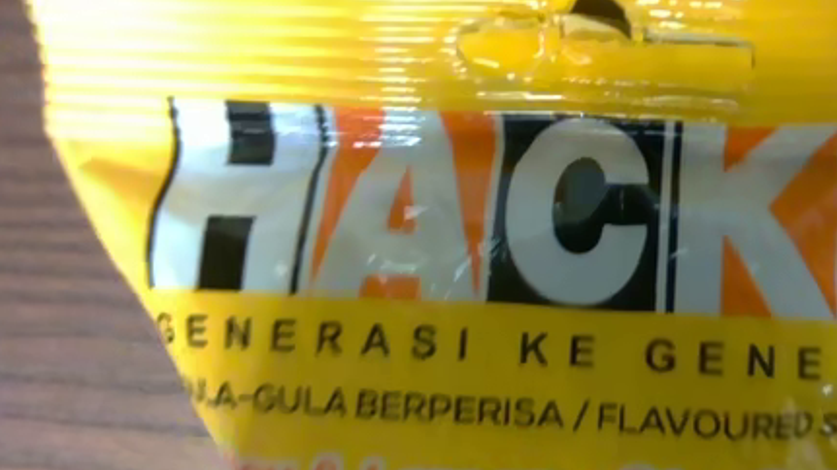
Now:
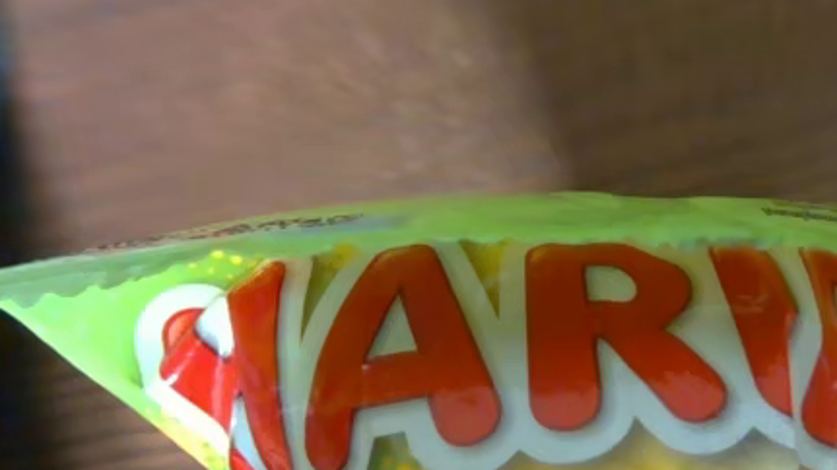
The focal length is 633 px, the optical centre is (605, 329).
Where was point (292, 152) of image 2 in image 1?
out of view
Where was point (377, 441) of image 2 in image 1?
moved
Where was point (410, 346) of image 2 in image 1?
moved
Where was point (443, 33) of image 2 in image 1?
out of view
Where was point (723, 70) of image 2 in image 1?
out of view
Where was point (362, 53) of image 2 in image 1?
out of view
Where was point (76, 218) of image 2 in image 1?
out of view
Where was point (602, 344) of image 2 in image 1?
moved
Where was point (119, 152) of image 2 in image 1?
out of view
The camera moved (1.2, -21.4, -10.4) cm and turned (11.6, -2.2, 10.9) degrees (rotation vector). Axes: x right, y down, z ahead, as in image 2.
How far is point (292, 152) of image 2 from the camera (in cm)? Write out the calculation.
Same point in image 1: out of view, so can't triangulate
Depth by eye ≈ 15.3 cm
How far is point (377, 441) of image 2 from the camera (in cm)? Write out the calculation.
Same point in image 1: it moved, so can't triangulate
Depth by eye ≈ 6.2 cm
